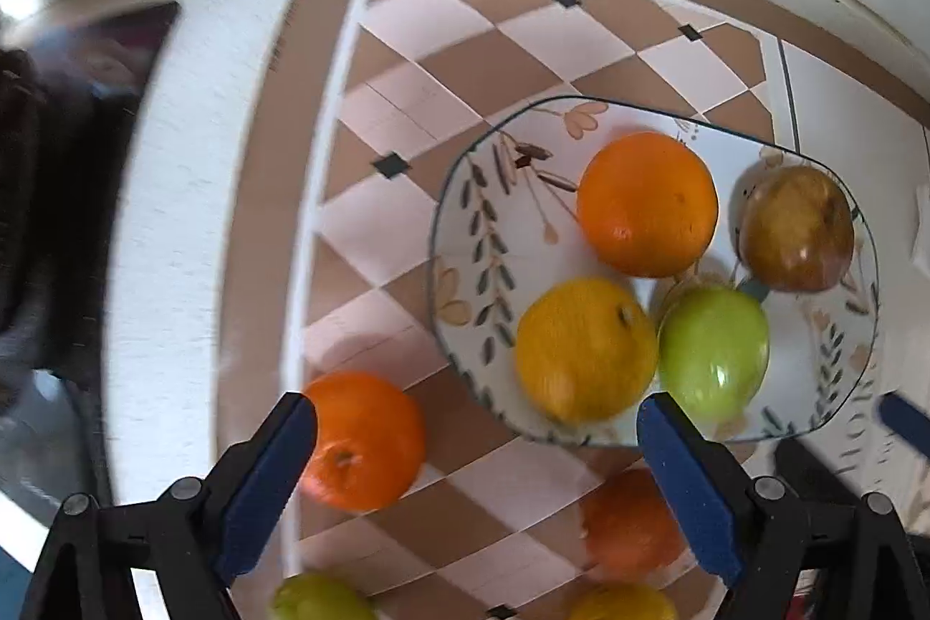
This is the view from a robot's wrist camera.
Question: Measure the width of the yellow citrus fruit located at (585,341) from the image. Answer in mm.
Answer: 55 millimeters

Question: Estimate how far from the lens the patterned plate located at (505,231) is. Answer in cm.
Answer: 20 centimeters

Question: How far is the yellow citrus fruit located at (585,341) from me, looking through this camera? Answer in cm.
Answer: 15 centimeters

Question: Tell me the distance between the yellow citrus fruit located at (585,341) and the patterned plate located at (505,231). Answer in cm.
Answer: 7 centimeters

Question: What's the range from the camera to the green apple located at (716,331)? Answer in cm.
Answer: 16 centimeters

